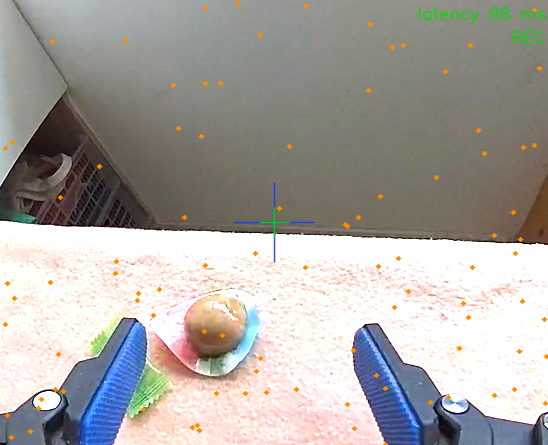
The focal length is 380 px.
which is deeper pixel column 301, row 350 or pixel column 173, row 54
That would be pixel column 173, row 54.
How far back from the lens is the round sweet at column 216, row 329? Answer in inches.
I'd estimate 5.8 in.
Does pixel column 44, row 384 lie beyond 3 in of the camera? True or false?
True.
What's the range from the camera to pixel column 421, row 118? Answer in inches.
Depth: 22.6 in.
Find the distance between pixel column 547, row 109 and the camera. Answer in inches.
The depth is 19.3 in.
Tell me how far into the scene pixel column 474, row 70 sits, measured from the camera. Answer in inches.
18.8 in from the camera.
